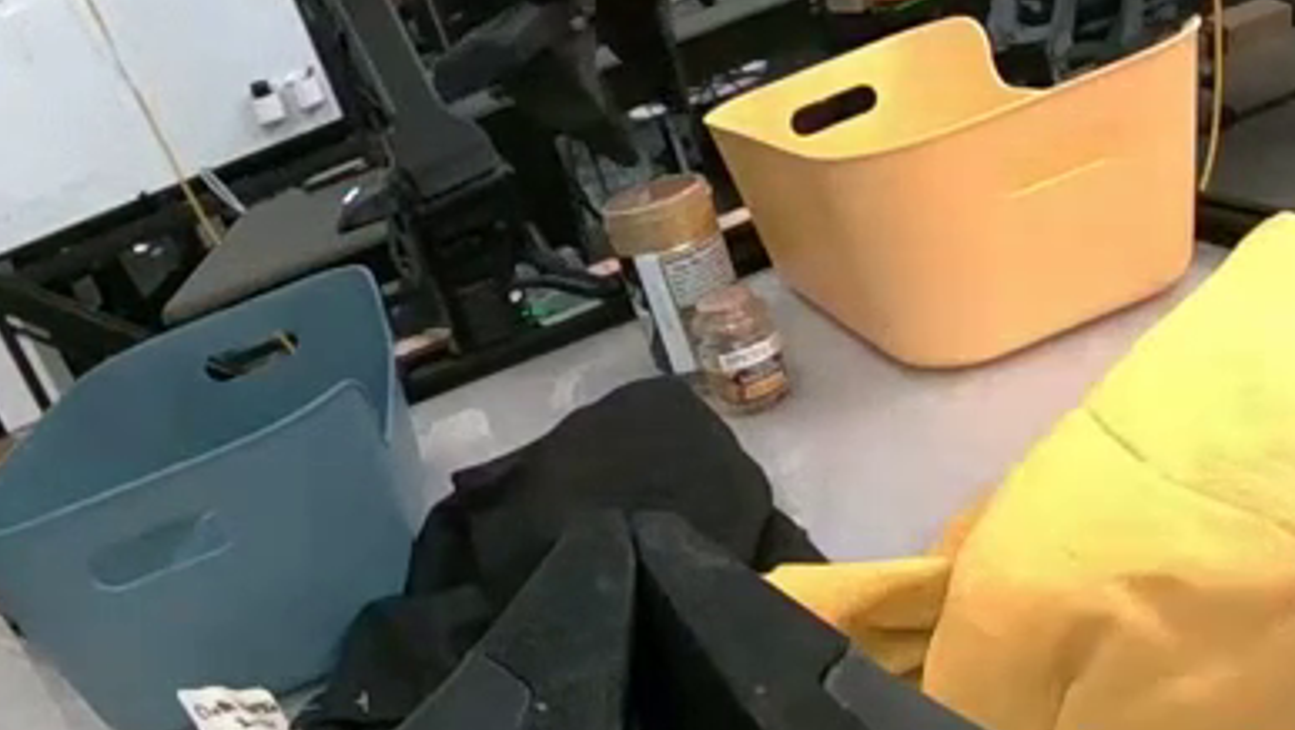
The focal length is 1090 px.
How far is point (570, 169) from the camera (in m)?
1.041
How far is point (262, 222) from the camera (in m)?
1.493
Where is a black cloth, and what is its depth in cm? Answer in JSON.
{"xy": [637, 453], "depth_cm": 44.0}
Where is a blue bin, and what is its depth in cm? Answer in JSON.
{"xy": [185, 530], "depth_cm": 46.9}
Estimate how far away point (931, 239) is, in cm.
49.5
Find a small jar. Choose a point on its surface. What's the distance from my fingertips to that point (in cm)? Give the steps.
Where the fingertips would meet: at (643, 555), depth ≈ 10.9 cm
Small jar: at (734, 329), depth ≈ 56.2 cm
Forward = object depth - fingertip depth = 56.2 - 10.9 = 45.3 cm
Right of the fingertips ≈ 9.1 cm
Down from the fingertips ≈ -3.9 cm
Distance = sqrt(forward^2 + right^2 + down^2) = sqrt(45.3^2 + 9.1^2 + (-3.9)^2) = 46.4 cm
